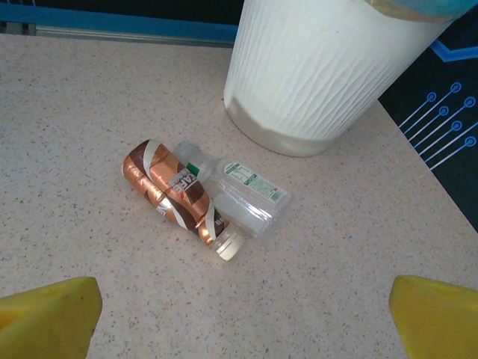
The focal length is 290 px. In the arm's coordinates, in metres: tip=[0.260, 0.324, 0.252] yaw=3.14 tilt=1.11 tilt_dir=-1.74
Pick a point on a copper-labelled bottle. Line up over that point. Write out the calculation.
Copper-labelled bottle: pixel (175, 194)
Spot straight below the gripper: (166, 357)
Error right in the image ≈ -0.017 m (measured in the arm's xy plane; from this camera angle, the point appears right of the landing spot)
Error up in the image ≈ 0.150 m
Image right, in the arm's axes = (cos(yaw), sin(yaw)) = (cos(3.14), sin(3.14)) = (-1.000, 0.002)
Image up, in the arm's axes = (-sin(yaw), cos(yaw)) = (-0.002, -1.000)
Move = error right × image right + error up × image up = -0.017 × (-1.000, 0.002) + 0.150 × (-0.002, -1.000) = (0.017, -0.150) m
Target = tip + move = (0.260, 0.324) + (0.017, -0.150) = (0.277, 0.174) m
Distance to move = √(0.017² + (-0.150)²) = 0.151 m
Lined up before moving (within 0.02 m)? 0.151 ≥ 0.02, so no
